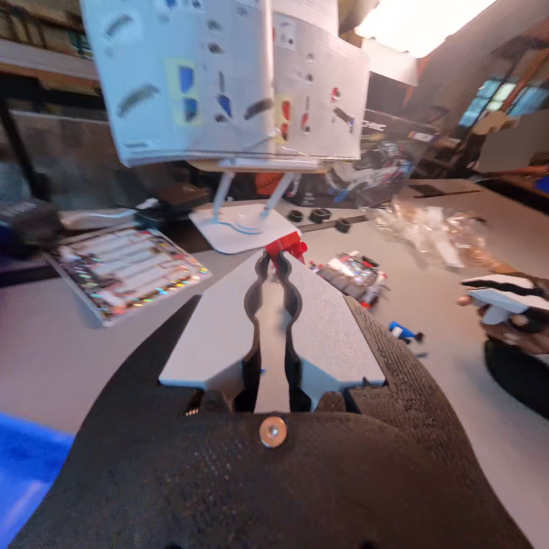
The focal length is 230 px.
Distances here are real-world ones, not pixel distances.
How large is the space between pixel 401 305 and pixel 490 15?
0.600m

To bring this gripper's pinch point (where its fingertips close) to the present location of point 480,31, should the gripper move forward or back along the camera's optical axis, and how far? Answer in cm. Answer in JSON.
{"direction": "forward", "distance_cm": 32.3}

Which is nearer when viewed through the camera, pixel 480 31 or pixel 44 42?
pixel 480 31

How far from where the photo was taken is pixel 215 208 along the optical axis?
0.486 m

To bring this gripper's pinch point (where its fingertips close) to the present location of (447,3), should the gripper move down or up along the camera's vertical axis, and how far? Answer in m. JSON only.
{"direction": "up", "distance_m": 0.523}

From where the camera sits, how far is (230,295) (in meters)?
0.096

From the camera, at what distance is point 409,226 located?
2.060 feet

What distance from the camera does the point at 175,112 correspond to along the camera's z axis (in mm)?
297

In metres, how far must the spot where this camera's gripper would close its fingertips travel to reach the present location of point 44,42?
5.280

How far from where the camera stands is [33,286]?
0.299 metres

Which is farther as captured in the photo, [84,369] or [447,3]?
[447,3]

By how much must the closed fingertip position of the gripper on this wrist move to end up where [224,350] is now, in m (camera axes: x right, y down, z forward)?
(-0.016, 0.038, -0.080)

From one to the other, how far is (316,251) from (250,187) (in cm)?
51.5

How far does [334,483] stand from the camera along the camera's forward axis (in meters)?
0.043

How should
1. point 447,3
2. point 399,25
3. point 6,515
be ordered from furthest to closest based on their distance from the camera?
1. point 399,25
2. point 447,3
3. point 6,515

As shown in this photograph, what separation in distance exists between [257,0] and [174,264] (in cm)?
37.6

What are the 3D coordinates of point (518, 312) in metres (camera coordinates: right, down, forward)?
(0.326, 0.050, 0.308)

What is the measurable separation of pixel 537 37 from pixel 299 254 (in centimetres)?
471.0

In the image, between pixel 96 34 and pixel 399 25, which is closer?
pixel 96 34

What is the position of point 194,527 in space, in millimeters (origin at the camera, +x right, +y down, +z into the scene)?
(-13, 42, 38)

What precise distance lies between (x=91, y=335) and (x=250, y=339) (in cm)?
28.9

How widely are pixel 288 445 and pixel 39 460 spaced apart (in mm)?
212

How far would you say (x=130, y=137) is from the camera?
30.6 cm

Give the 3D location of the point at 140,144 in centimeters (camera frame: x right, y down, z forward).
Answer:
(-17.9, -17.4, 30.8)

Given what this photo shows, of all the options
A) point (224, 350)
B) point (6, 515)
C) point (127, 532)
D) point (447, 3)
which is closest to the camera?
point (127, 532)

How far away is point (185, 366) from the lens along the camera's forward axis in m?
0.068

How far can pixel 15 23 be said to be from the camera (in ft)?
9.516
